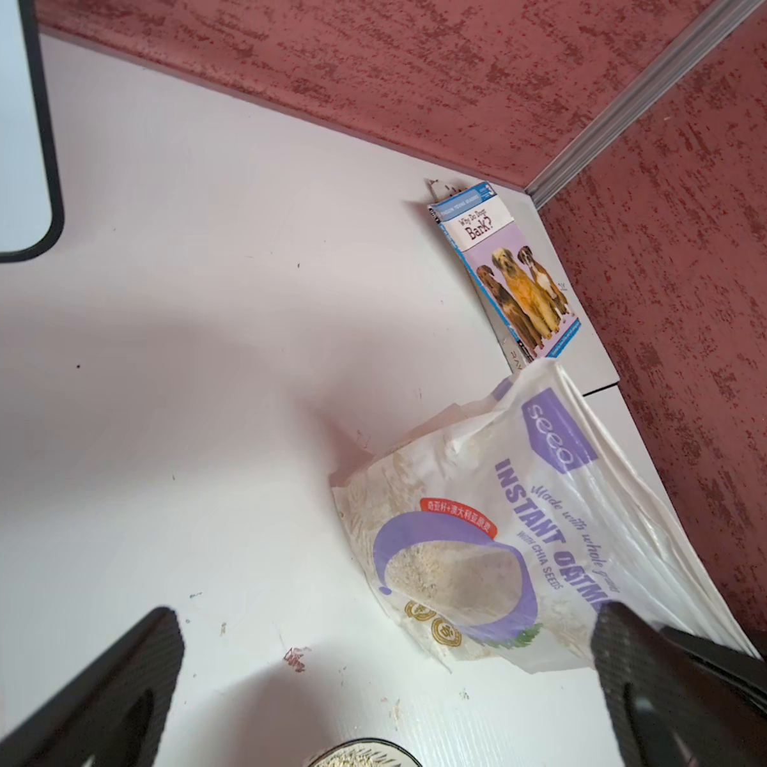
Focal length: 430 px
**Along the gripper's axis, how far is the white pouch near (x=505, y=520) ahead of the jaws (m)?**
0.096 m

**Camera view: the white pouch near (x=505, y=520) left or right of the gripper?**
right

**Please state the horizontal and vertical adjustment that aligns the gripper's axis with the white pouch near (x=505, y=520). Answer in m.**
0.056 m right, 0.063 m down

